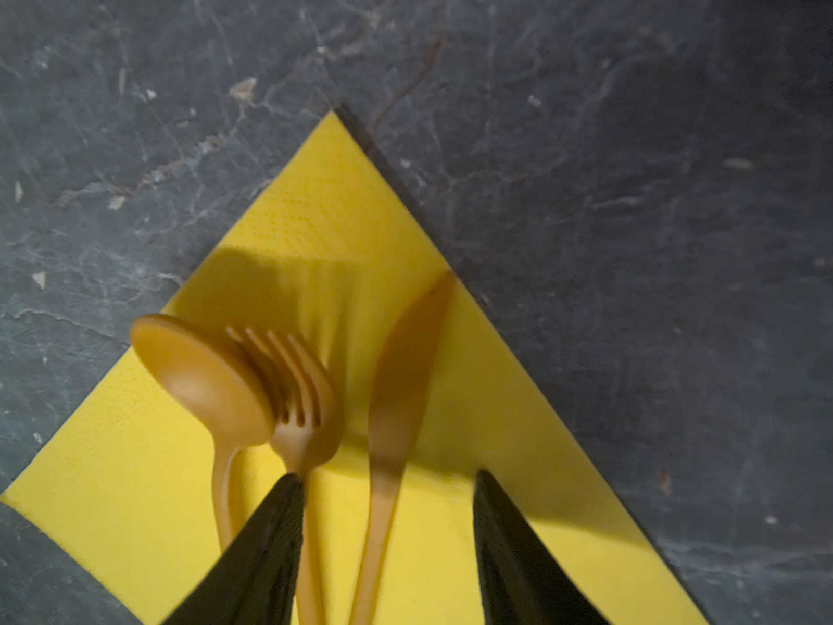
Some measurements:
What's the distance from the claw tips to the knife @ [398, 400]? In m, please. 0.027 m
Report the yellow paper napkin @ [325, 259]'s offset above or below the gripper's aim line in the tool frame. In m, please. up by 0.058 m
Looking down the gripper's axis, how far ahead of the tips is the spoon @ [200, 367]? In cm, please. 0.8 cm
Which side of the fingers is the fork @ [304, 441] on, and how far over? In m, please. left by 0.020 m
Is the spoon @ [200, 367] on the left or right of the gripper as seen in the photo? left
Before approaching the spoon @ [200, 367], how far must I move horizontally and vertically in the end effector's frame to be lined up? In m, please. left by 0.045 m, then up by 0.035 m
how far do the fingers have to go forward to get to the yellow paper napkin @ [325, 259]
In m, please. 0.017 m
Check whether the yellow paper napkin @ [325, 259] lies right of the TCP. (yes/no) no
